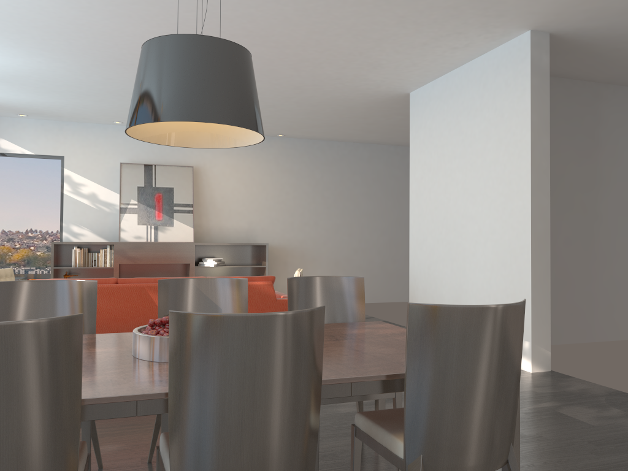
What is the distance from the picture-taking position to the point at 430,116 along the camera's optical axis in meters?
6.65

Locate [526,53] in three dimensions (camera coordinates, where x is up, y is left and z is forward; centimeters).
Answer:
(165, -198, 506)

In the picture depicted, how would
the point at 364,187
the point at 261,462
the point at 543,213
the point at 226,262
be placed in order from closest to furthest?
the point at 261,462, the point at 543,213, the point at 226,262, the point at 364,187

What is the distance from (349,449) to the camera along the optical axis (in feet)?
10.0

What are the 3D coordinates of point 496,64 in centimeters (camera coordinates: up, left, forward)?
(168, -184, 548)

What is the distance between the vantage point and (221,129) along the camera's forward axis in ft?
8.29

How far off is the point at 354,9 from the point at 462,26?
107cm

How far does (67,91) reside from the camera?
719cm

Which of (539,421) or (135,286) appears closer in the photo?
(539,421)

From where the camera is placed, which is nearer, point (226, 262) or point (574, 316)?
point (574, 316)

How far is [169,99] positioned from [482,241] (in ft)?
14.2

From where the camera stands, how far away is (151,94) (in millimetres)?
2037

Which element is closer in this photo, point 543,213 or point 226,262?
point 543,213

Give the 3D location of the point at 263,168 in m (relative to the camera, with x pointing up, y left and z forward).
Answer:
(1.15, 0.94, 10.05)

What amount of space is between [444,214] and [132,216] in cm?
525

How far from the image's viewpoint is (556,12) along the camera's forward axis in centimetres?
464

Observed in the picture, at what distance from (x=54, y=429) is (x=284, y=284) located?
8.75 m

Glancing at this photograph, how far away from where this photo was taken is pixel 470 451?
1.80 meters

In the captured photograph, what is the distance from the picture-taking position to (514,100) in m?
5.21

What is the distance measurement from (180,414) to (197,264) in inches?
319

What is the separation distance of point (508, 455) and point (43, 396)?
5.01ft

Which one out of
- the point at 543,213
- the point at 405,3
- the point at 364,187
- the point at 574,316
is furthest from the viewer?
the point at 364,187

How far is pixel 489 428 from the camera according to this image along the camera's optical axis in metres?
1.81
